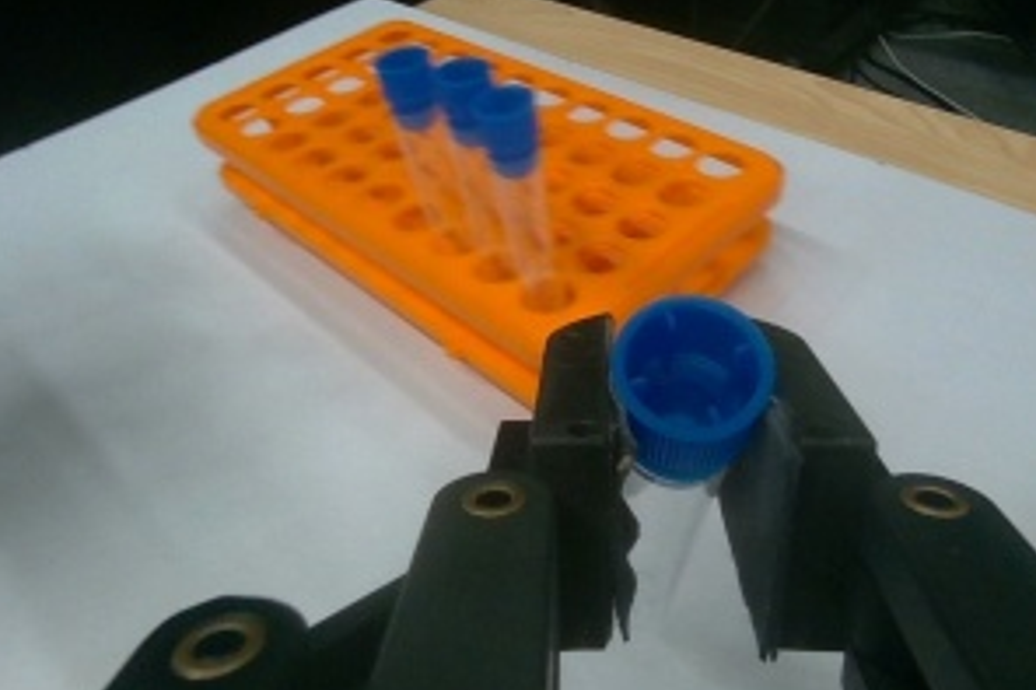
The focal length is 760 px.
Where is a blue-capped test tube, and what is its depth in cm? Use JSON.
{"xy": [407, 71], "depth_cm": 20.6}
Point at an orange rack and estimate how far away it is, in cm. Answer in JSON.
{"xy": [659, 190], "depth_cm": 27.1}
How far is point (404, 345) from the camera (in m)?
0.295
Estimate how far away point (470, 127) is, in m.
0.203
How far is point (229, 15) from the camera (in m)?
1.082
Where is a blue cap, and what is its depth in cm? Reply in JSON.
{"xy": [694, 359], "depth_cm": 8.8}
